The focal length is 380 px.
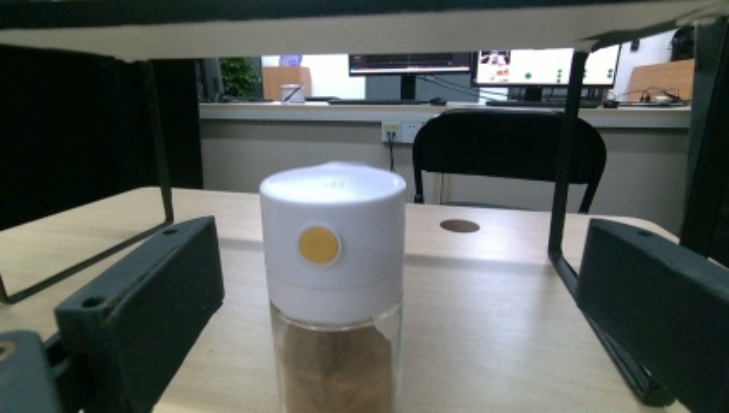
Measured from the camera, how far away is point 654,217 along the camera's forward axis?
145.0 cm

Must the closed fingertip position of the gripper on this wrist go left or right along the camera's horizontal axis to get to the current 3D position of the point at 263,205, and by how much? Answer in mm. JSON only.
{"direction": "left", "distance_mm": 46}

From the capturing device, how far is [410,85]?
6.254ft

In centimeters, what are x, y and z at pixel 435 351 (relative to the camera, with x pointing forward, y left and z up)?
(24.8, -4.8, -9.8)

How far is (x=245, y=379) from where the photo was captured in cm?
22.4

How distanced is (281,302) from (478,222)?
38.9 centimetres

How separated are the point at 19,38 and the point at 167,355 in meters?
0.327

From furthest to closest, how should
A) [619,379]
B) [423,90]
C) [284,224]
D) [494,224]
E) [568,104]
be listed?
1. [423,90]
2. [494,224]
3. [568,104]
4. [619,379]
5. [284,224]

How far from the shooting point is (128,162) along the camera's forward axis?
1.386m

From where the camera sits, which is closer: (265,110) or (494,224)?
(494,224)

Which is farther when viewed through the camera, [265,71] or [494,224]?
[265,71]

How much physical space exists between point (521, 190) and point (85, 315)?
5.109ft

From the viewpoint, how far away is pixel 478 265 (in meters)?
0.369

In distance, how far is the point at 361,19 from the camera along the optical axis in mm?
196

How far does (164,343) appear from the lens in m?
0.070

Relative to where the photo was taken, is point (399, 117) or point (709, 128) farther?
point (399, 117)

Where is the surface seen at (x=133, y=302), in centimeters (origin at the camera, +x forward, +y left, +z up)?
(6.1, 3.8, -1.6)

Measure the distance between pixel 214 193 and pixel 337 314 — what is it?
0.542 meters

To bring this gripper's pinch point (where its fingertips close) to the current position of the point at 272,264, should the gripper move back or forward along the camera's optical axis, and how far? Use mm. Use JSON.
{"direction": "forward", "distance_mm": 31}

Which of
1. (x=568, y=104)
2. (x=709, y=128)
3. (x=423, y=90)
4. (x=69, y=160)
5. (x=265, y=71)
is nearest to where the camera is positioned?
(x=709, y=128)

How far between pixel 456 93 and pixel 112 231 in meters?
1.839

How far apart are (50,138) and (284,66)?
3431 mm

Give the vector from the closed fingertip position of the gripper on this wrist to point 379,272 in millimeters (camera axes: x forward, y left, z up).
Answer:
(28, 3, -19)

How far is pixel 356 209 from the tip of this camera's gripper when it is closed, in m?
0.021

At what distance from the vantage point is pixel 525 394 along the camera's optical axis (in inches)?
8.35

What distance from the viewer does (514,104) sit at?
159.6 cm

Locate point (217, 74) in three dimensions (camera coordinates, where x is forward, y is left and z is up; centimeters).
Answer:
(212.3, 83.3, 74.4)
